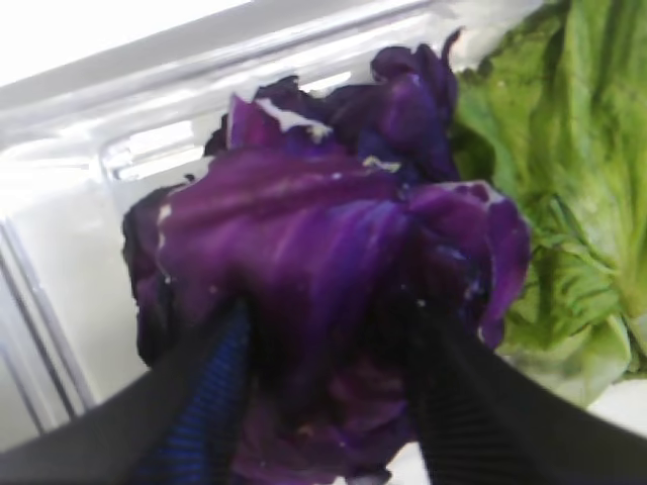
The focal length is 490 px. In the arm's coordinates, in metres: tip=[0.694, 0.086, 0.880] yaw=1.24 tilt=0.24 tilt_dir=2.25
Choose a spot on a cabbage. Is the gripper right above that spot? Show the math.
Cabbage: at (334, 263)
Spot straight below the gripper: (328, 333)
Error right in the picture ≈ -0.001 m
Error up in the picture ≈ 0.021 m
Picture right, in the arm's axes = (cos(yaw), sin(yaw)) = (cos(1.24), sin(1.24)) = (0.325, 0.946)
Picture up, in the arm's axes = (-sin(yaw), cos(yaw)) = (-0.946, 0.325)
Move = error right · picture right + error up · picture up = -0.001 · (0.325, 0.946) + 0.021 · (-0.946, 0.325) = (-0.020, 0.006) m
New position = tip + move = (0.694, 0.086) + (-0.020, 0.006) = (0.674, 0.092) m
Distance to move = √((-0.020)² + 0.006²) = 0.021 m
Lined up (within 0.02 m)? 0.021 ≥ 0.02, so no
